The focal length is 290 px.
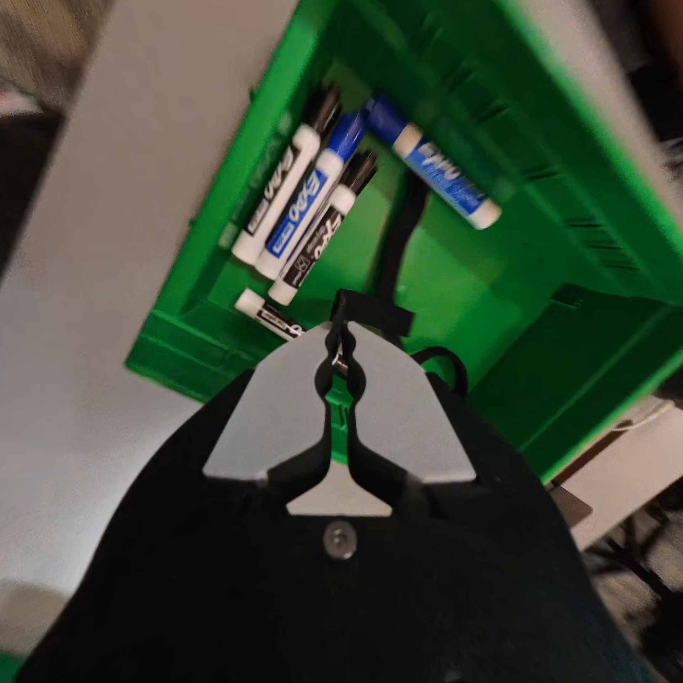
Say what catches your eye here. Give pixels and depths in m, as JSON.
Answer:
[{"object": "thin black strap", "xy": [395, 236], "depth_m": 0.222}, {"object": "open green bin", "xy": [554, 148], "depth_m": 0.147}]

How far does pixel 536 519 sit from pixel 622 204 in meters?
0.182

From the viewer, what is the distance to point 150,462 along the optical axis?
0.067m

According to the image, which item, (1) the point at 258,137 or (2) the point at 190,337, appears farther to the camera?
(2) the point at 190,337

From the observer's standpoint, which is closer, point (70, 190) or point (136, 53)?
point (136, 53)

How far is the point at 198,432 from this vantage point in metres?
0.074

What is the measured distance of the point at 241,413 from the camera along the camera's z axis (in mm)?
80

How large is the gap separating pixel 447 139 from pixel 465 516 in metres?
0.216

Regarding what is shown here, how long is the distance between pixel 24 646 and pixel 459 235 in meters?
0.687

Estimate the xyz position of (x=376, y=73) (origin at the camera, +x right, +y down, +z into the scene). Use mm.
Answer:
(21, -161, 172)

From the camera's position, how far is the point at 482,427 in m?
0.078

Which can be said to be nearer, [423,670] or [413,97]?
[423,670]

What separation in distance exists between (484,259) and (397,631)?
260mm

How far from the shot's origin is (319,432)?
0.075 meters

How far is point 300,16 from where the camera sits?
0.444 ft

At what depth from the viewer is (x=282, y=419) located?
0.079 metres

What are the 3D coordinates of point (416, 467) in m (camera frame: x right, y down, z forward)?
(0.017, 0.029, 0.067)

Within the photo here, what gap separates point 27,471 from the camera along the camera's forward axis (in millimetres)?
269
